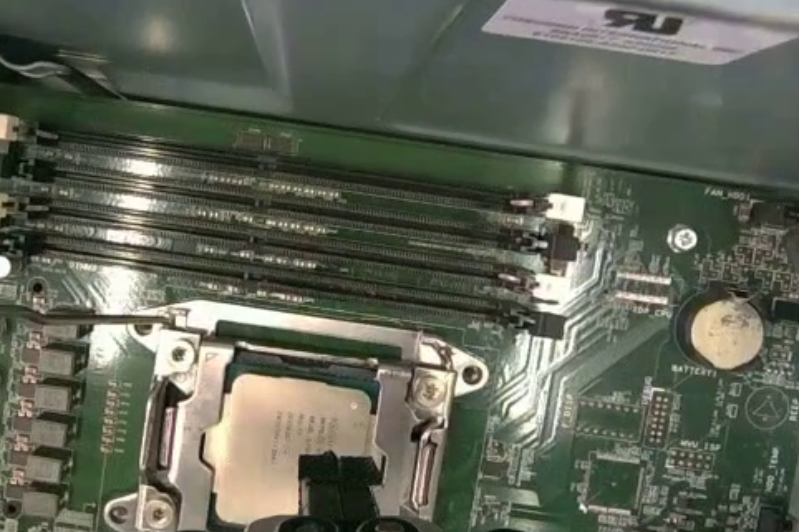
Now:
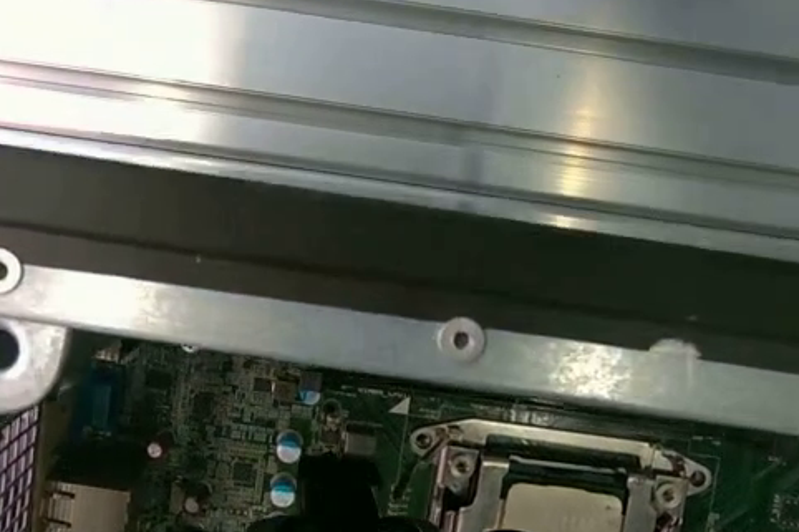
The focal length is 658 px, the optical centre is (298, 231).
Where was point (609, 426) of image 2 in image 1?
[364, 310]
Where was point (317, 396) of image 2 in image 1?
[22, 273]
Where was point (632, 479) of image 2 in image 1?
[383, 371]
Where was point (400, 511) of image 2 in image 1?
[120, 406]
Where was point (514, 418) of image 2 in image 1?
[248, 299]
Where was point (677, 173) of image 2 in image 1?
hidden
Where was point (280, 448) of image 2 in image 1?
out of view
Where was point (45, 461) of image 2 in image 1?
out of view
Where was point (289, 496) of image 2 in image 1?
out of view
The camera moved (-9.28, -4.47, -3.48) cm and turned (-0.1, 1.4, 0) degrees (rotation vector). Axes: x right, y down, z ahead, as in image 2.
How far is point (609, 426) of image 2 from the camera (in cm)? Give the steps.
In image 1: (364, 310)
Lens distortion: small
With the camera's turn undone = (364, 310) rotated by (0.1, -1.4, 0) degrees = (348, 309)
Shift in x = 348 - 609 = -261 px
Pixels from centre = 348 - 298 = 50 px
Depth = (focal length · move right - pixels from centre · move ahead) / shift = (658 · (-9.28) - 50 · (-3.48)) / (-261) = (-6106.24 - (-174)) / (-261) = -5932.24 / (-261) = 22.7 cm
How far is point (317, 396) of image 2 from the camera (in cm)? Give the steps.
In image 1: (22, 273)
Lens distortion: small
With the camera's turn undone = (22, 273) rotated by (0.1, -1.4, 0) degrees = (3, 272)
Shift in x = 3 - 317 = -314 px
Pixels from centre = 3 - 298 = -295 px
Depth = (focal length · move right - pixels from centre · move ahead) / shift = (658 · (-9.28) - (-295) · (-3.48)) / (-314) = (-6106.24 - 1026.6) / (-314) = -7132.84 / (-314) = 22.7 cm
